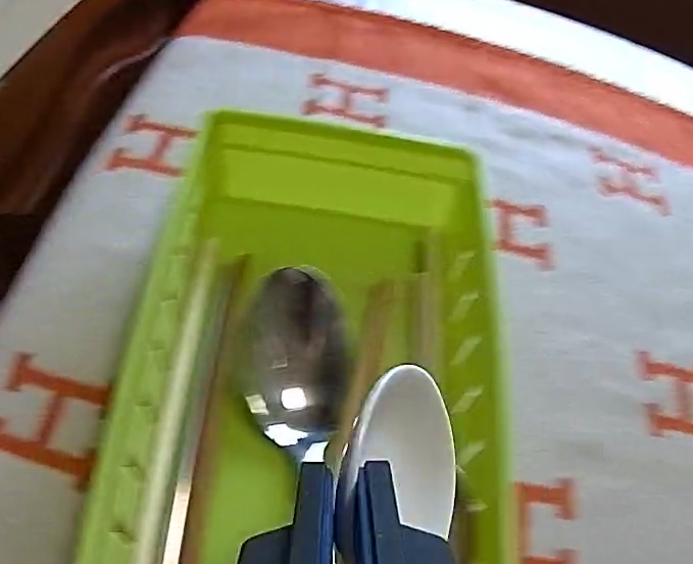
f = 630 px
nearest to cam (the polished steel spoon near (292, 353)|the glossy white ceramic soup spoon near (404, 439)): The glossy white ceramic soup spoon
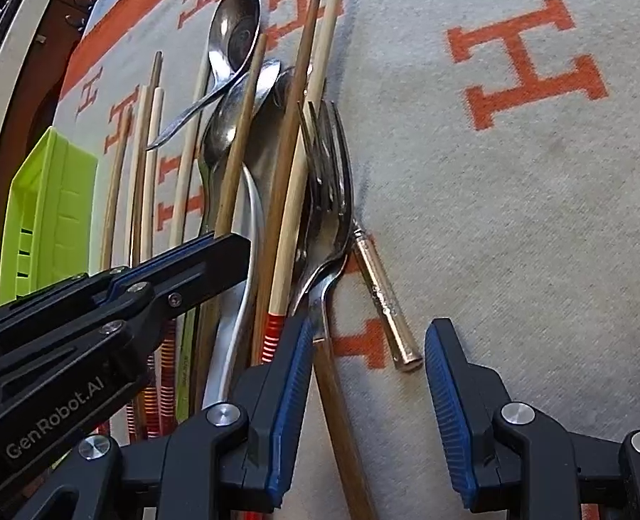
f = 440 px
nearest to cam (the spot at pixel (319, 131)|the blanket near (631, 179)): The blanket near (631, 179)
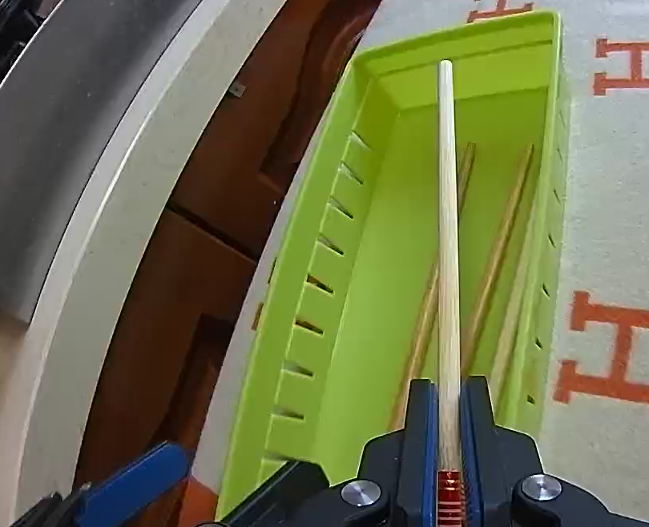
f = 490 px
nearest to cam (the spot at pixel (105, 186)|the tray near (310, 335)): The tray near (310, 335)
